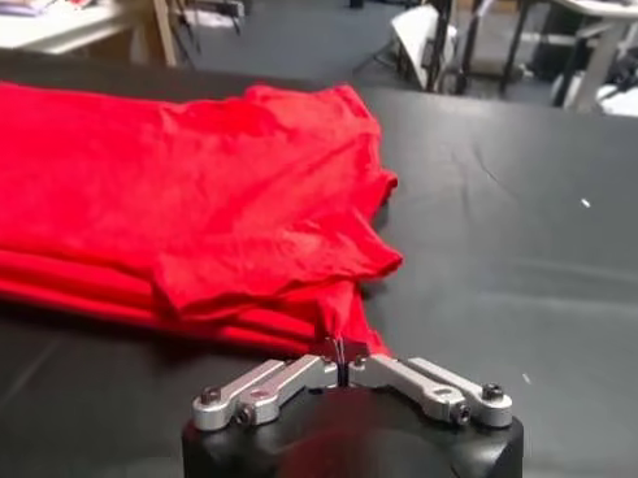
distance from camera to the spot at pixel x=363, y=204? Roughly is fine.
That's 14 in.
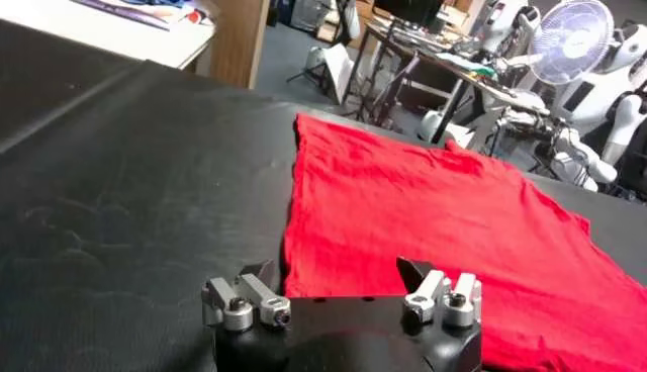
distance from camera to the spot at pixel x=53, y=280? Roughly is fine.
That's 8 in.
